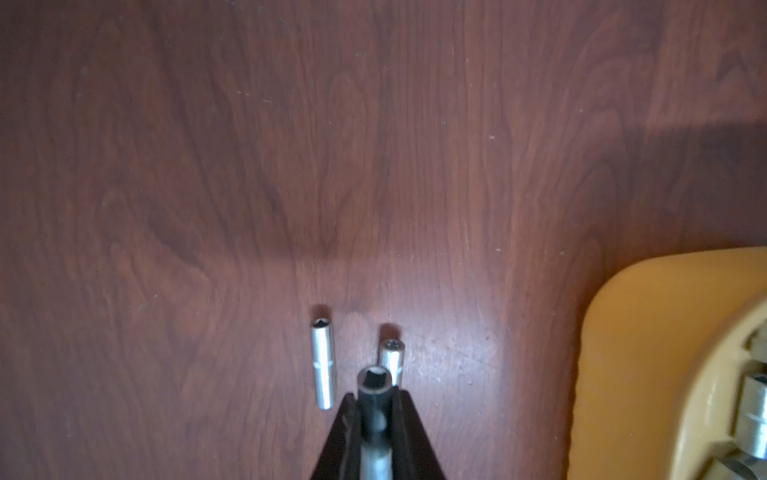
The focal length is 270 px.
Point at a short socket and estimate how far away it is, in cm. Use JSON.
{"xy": [323, 351], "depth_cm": 14.9}
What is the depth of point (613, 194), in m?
0.15
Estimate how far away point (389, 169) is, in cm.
14.2
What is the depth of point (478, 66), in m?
0.14
